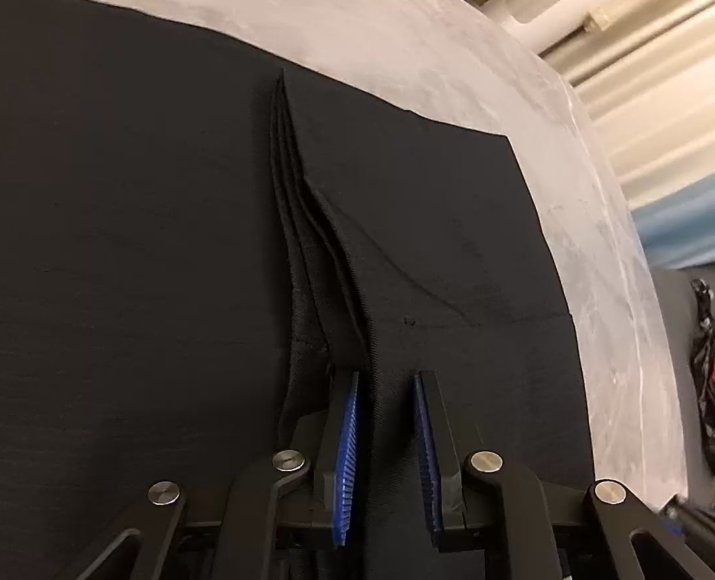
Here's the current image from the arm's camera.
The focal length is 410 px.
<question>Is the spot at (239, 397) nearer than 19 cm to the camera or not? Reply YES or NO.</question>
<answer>YES</answer>
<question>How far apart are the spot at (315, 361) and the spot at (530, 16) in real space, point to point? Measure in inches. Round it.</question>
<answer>Best guess: 74 in.</answer>
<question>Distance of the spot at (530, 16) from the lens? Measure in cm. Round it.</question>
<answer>Maybe 136 cm.</answer>
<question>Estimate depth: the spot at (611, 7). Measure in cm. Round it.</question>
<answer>Looks like 122 cm.</answer>
